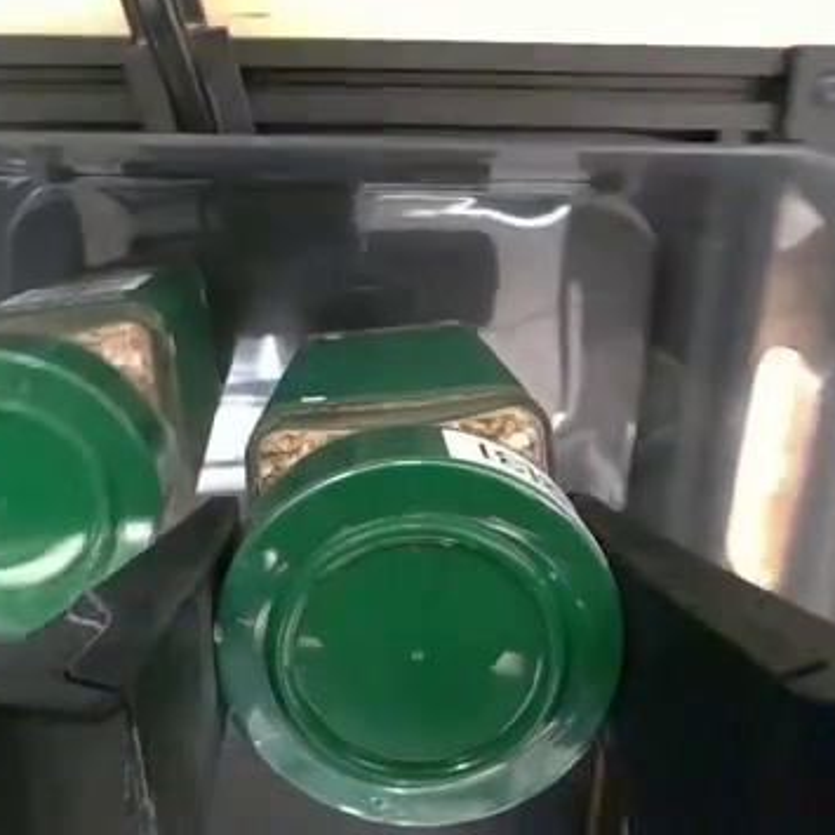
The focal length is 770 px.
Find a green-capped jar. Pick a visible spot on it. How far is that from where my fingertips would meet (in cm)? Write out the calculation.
Where the fingertips would meet: pixel (416, 538), depth ≈ 10.9 cm
Green-capped jar: pixel (422, 622), depth ≈ 8.6 cm
Forward = object depth - fingertip depth = 8.6 - 10.9 = -2.3 cm
Right of the fingertips ≈ -0.2 cm
Down from the fingertips ≈ 0.6 cm
Straight-line distance = √(forward² + right² + down²) = √((-2.3)² + (-0.2)² + 0.6²) = 2.4 cm
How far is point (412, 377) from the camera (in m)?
0.123
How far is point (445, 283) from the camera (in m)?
0.214
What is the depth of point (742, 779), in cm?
6.4
